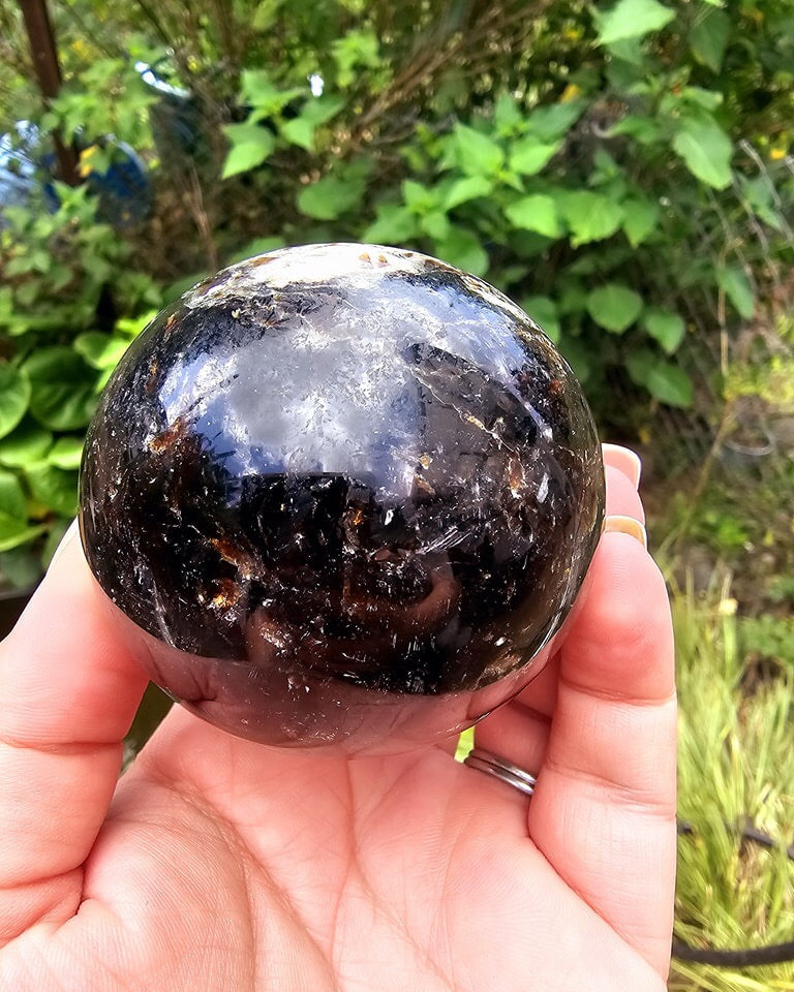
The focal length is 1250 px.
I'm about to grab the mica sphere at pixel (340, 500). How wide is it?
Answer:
0.061 m
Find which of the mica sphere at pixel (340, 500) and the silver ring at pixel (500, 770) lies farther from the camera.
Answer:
The silver ring
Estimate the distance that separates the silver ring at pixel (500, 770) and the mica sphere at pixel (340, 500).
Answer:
0.075 m
